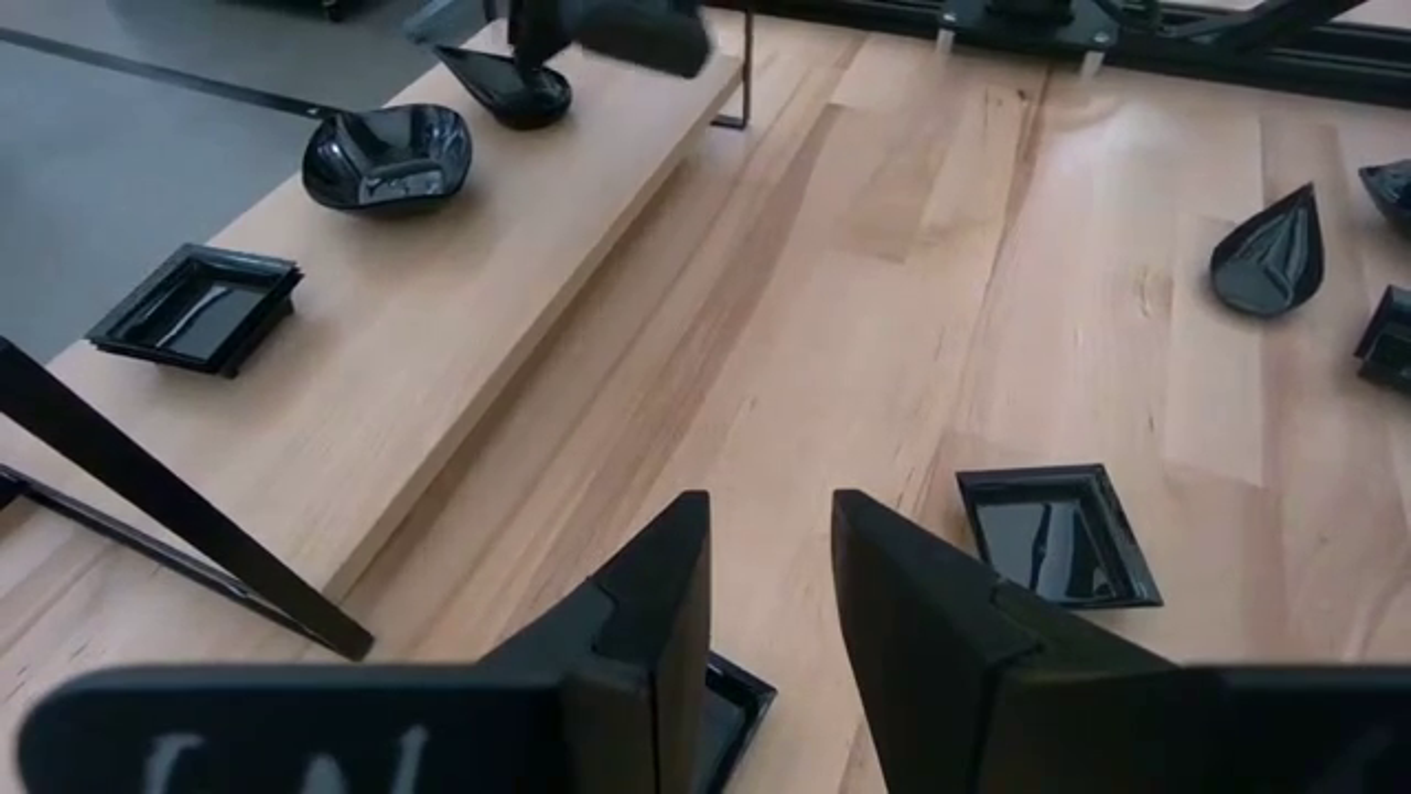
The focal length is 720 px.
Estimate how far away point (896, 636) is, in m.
0.077
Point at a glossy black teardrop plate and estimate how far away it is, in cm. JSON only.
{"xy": [1266, 261], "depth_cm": 37.2}
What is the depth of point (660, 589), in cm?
7.3
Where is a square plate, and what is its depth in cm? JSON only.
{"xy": [199, 316], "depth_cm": 31.7}
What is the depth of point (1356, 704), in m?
0.034
